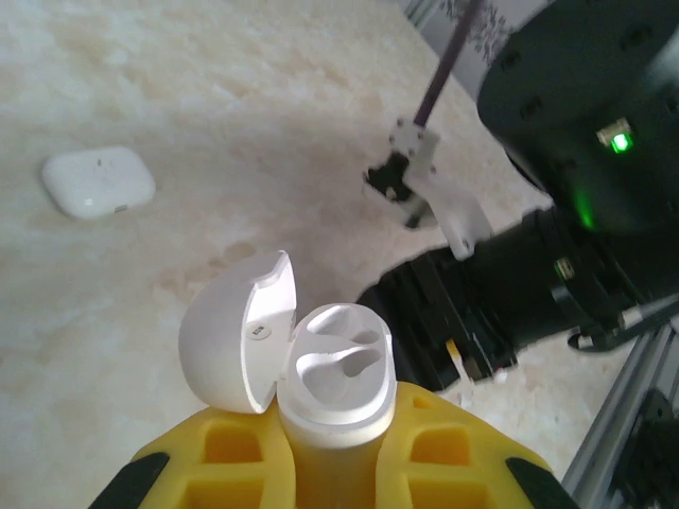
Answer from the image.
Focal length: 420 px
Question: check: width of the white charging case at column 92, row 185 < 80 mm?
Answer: Yes

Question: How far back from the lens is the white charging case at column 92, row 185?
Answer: Roughly 248 mm

